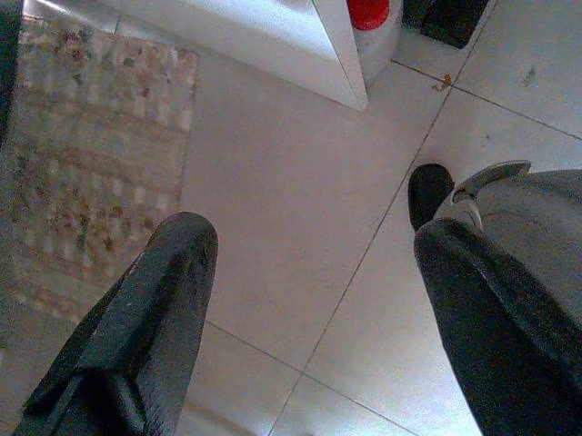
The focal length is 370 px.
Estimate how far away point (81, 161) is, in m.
0.734
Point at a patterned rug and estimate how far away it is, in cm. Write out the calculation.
Location: (102, 115)
Endpoints: (72, 319), (111, 34)
Size in the image = √((111 − 72)² + (319 − 34)²) = 288 px
Real size ≈ 59.6 cm
Depth = focal length × real size ÷ size in the image = 370 × 59.6 ÷ 288 = 76.6 cm
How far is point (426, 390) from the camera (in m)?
0.653
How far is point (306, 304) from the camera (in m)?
0.670
